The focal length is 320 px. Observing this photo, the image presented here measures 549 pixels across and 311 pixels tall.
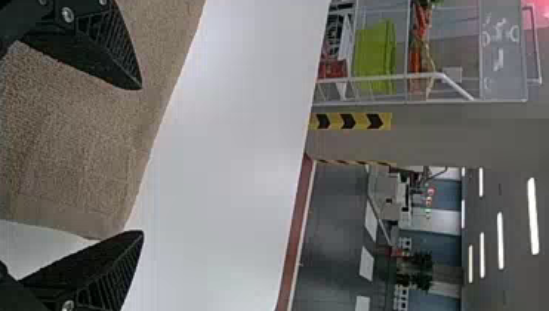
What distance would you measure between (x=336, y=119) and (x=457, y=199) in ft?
41.490

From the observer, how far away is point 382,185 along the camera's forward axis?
697.5 cm

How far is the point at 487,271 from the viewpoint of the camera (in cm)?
832.6

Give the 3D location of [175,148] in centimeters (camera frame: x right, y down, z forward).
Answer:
(-9.9, -0.7, 31.8)

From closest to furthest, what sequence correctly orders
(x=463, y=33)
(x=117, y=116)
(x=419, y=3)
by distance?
(x=117, y=116) < (x=419, y=3) < (x=463, y=33)

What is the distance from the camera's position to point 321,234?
3.732m

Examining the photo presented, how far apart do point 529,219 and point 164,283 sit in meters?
7.044

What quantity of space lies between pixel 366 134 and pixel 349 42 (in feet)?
2.263

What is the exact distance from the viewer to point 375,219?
786.4 centimetres

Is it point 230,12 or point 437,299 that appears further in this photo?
point 437,299

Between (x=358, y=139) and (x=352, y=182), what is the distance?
2.745m

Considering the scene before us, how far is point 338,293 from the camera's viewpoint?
462.0 centimetres

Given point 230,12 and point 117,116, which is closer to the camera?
point 117,116

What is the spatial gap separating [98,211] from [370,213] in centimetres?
740.0

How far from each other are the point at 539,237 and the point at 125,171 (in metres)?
6.636

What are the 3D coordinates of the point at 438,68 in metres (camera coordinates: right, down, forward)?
(1.153, -0.609, 2.285)

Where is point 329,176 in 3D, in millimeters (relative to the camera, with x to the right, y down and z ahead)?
(658, 260, 3913)

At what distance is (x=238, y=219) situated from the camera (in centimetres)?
42.7

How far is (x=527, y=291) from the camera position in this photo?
551.9 cm

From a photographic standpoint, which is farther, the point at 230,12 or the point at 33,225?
the point at 230,12

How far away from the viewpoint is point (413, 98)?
1781 millimetres

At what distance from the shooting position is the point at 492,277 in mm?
7900

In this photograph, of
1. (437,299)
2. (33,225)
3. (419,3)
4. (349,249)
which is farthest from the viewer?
(437,299)
